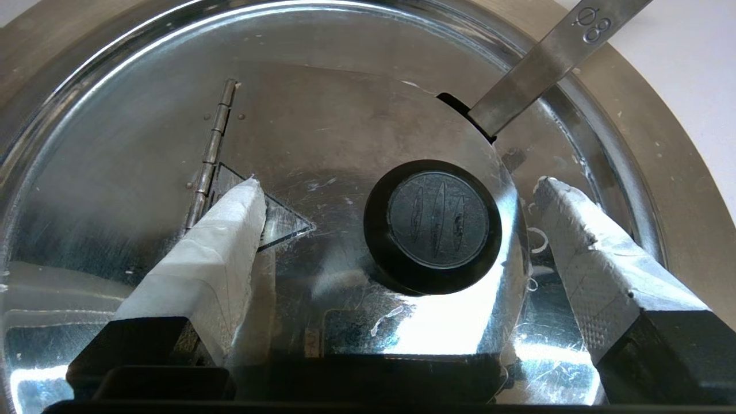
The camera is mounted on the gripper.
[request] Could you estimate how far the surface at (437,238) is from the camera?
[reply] The estimated depth of the surface at (437,238) from the camera is 10.7 cm.
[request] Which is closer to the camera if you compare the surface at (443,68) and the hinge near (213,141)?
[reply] When the surface at (443,68) and the hinge near (213,141) are compared by distance to the camera, the closer is the hinge near (213,141).
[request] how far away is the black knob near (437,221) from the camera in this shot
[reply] From the lens, the black knob near (437,221) is about 10.9 cm away.
